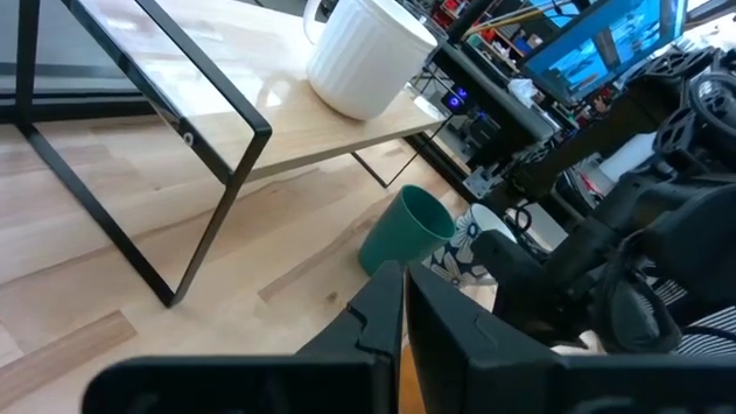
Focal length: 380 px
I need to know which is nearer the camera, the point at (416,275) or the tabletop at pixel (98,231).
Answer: point at (416,275)
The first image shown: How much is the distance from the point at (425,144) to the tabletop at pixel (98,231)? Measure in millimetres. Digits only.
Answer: 506
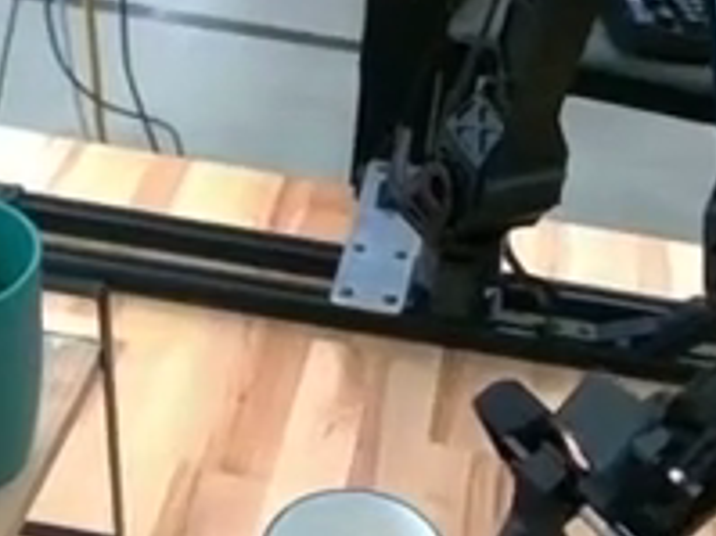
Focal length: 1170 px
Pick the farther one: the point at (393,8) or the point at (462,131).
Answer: point at (393,8)
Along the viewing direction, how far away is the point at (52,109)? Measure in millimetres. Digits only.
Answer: 2615
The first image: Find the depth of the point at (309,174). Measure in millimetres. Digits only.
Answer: 436
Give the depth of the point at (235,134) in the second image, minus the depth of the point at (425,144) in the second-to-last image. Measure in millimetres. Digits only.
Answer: 1805
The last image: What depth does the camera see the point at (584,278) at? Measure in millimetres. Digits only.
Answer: 882
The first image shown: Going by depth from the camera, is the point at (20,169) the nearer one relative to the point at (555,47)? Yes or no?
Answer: yes
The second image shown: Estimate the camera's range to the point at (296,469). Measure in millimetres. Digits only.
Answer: 707
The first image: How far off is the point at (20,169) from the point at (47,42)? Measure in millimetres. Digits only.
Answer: 158
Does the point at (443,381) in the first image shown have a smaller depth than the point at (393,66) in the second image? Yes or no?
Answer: yes
